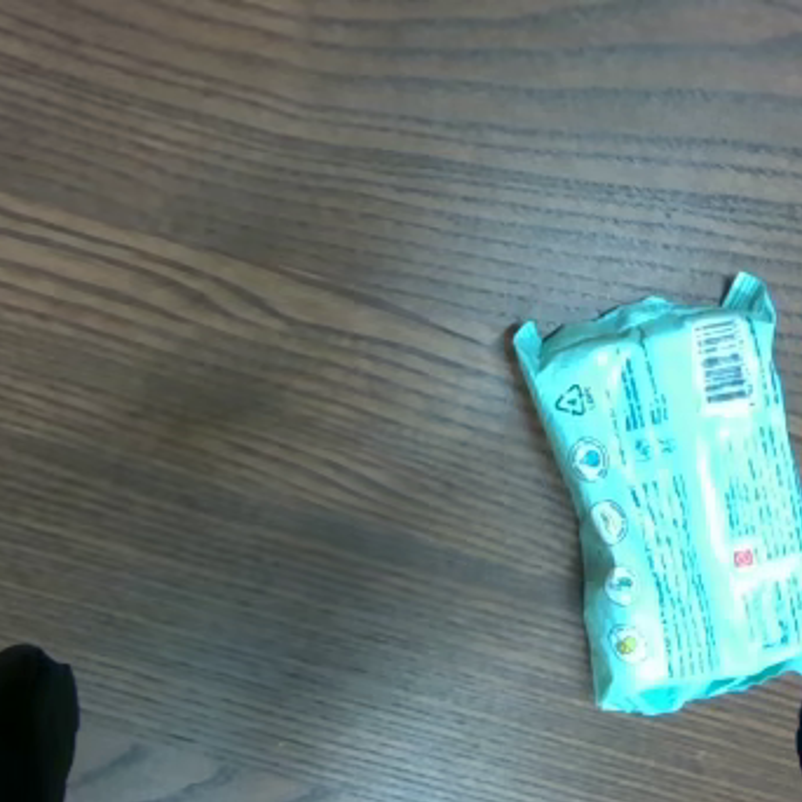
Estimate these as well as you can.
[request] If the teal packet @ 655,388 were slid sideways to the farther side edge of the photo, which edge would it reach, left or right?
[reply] left
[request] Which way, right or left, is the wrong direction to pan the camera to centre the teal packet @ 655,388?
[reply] left
